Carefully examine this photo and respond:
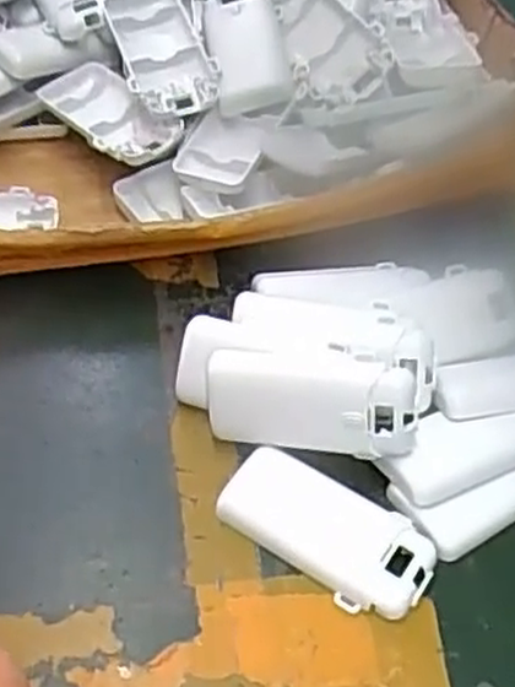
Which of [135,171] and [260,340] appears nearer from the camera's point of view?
[260,340]

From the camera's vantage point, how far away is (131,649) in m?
0.37

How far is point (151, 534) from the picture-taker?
0.41 metres

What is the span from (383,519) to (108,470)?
0.13m

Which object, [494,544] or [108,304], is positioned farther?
[108,304]

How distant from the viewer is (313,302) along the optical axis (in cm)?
45.6

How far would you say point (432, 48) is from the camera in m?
0.55

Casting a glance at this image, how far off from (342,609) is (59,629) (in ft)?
0.39

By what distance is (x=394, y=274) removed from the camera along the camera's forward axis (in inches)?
18.64

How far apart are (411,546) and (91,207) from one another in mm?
264

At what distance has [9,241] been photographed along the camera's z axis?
1.478 ft

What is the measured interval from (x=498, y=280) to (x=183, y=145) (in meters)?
0.18

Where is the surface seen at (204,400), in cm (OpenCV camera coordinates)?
(-2.6, 2.8, 43.6)

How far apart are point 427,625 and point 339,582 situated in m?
0.04

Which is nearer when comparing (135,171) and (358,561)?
(358,561)

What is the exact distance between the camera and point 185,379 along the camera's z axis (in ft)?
1.42

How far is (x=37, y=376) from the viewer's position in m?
0.46

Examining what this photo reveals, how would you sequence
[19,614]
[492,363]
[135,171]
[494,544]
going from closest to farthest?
1. [19,614]
2. [494,544]
3. [492,363]
4. [135,171]

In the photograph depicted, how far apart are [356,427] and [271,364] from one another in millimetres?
47

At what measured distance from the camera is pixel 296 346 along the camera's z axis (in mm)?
422

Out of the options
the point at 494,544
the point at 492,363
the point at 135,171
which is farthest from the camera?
the point at 135,171

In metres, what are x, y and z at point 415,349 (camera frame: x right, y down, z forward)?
(0.073, 0.003, 0.430)

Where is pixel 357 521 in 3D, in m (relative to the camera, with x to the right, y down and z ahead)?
(0.044, 0.079, 0.405)
